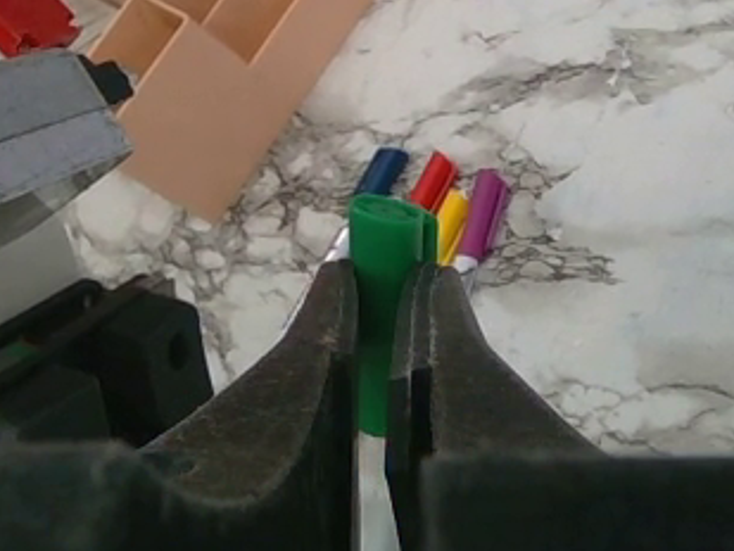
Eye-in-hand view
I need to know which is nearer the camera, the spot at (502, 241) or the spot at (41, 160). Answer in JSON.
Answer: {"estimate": "spot at (41, 160)"}
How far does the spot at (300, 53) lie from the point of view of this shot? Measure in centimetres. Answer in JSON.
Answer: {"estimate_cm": 50.8}
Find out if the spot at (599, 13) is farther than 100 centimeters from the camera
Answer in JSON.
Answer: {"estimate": false}
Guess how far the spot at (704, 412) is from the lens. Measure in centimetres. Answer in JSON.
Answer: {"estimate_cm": 32.7}
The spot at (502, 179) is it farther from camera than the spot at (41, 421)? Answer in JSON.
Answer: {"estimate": true}
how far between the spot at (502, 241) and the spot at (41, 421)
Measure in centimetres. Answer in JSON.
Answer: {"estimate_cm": 26.3}
